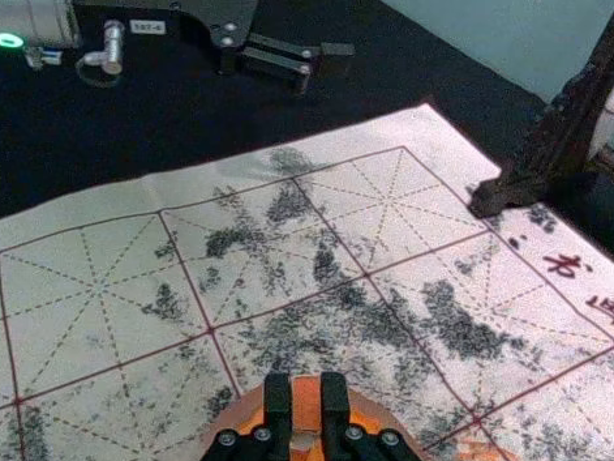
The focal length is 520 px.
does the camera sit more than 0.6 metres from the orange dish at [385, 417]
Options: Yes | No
No

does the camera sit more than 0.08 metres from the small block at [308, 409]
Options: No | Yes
Yes

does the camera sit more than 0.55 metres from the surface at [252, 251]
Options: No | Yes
No

